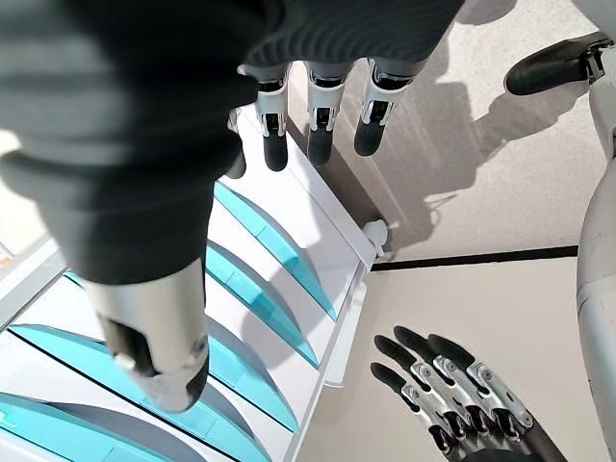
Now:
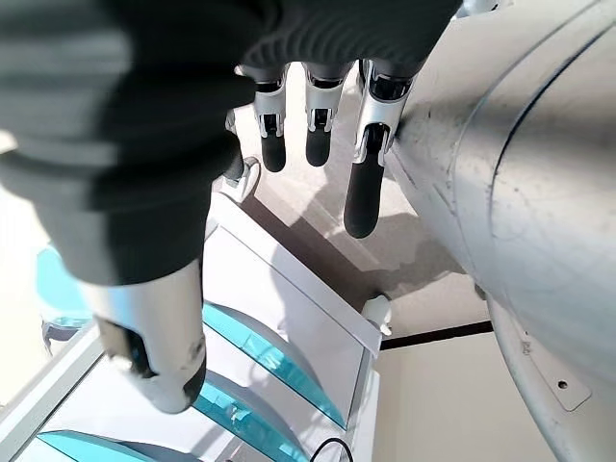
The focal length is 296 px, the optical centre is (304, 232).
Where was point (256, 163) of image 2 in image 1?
hidden
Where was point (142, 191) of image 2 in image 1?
on the gripper
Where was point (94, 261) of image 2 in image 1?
on the gripper
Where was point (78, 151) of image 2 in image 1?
on the gripper
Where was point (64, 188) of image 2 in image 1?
on the gripper
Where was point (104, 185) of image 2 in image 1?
on the gripper
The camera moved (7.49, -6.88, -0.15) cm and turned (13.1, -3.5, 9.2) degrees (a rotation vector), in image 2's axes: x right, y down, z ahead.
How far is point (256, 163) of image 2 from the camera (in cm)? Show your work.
Match in image 1: hidden, so can't triangulate
Depth by eye ~ 76.6 cm
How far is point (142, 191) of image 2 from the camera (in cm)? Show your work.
Match in image 1: it moves with the camera, so can't triangulate
Depth by eye ~ 4.8 cm
